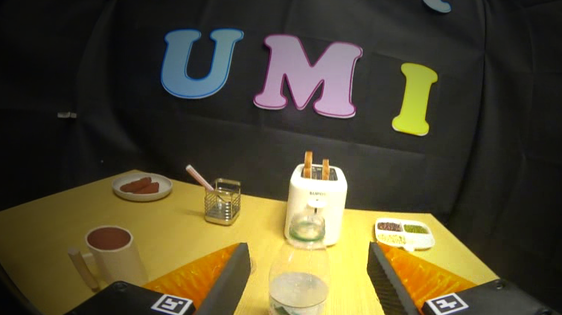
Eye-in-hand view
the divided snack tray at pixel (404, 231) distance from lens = 523 millimetres.
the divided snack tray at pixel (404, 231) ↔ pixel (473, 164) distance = 519 millimetres.
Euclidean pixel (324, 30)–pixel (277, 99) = 335 millimetres.
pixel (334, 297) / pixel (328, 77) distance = 701 millimetres.
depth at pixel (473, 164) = 731 millimetres.
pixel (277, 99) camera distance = 767 millimetres.
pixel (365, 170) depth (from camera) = 773 millimetres.
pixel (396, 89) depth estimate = 727 millimetres.
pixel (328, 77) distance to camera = 742 millimetres.
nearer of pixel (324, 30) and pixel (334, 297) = Pixel (334, 297).
